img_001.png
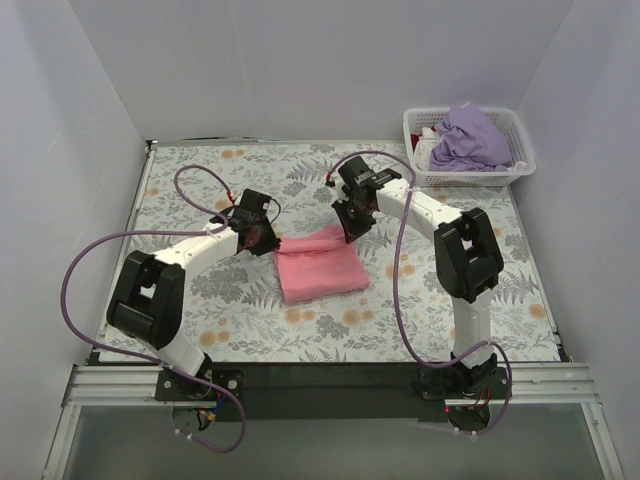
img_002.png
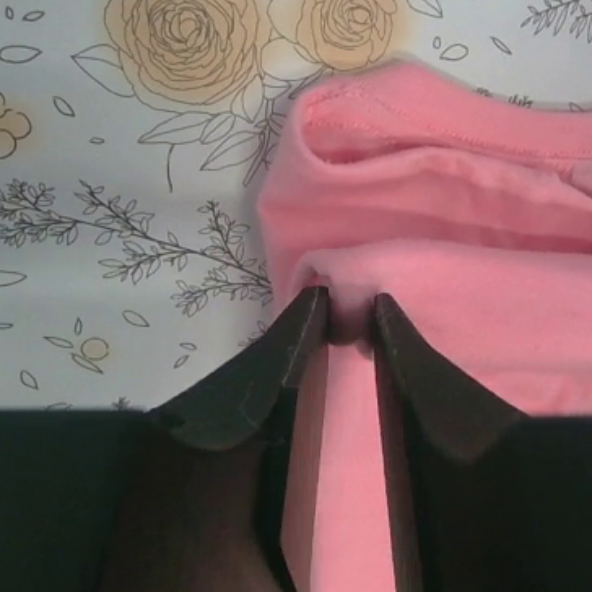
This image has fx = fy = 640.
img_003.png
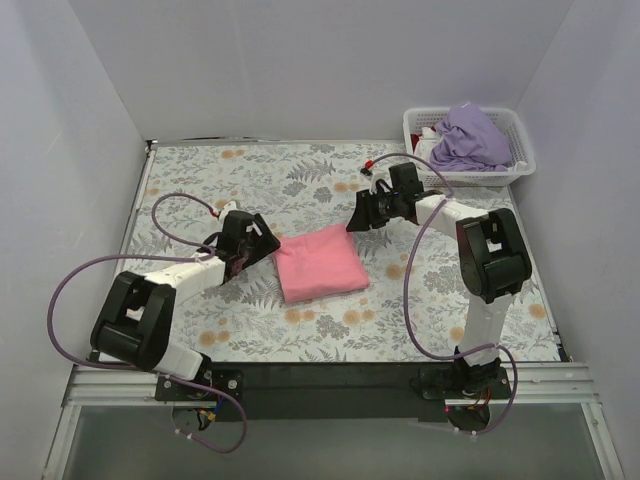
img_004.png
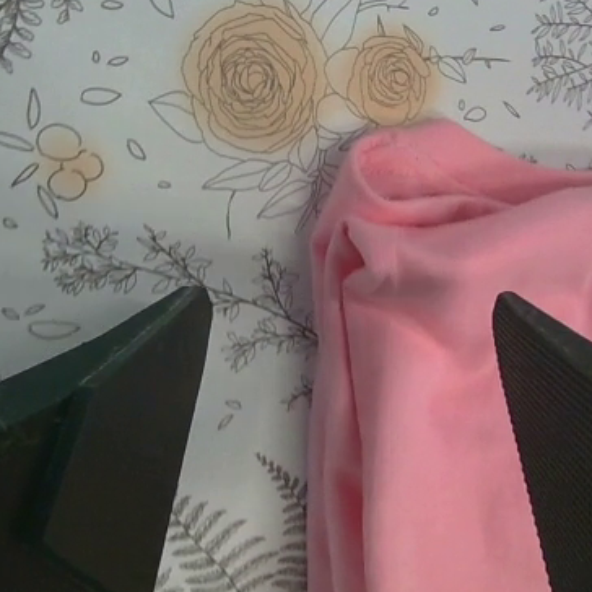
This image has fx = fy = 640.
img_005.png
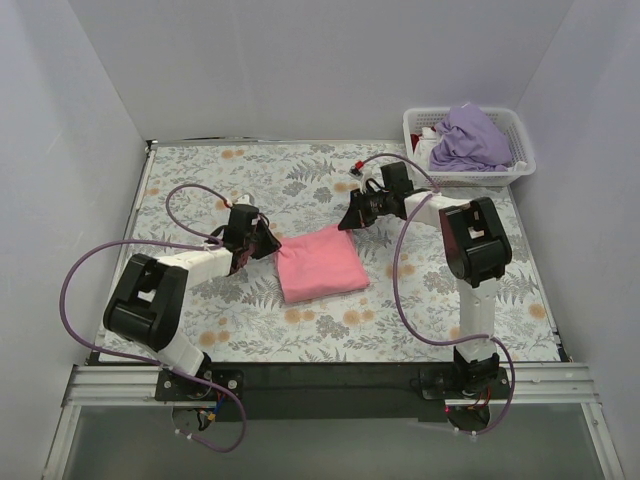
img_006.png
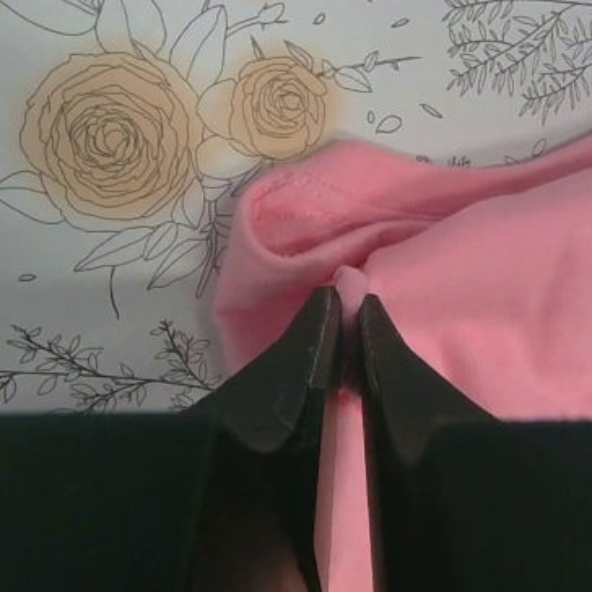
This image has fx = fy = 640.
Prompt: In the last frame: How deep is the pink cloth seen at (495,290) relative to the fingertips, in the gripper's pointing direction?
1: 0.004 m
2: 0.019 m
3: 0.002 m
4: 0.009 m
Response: 2

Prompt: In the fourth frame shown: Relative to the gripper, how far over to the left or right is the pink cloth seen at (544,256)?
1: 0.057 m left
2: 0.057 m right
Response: 2

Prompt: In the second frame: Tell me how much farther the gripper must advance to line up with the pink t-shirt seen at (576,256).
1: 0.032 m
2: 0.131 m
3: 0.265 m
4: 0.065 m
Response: 1

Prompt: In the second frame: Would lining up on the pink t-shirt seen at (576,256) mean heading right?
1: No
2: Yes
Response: 2

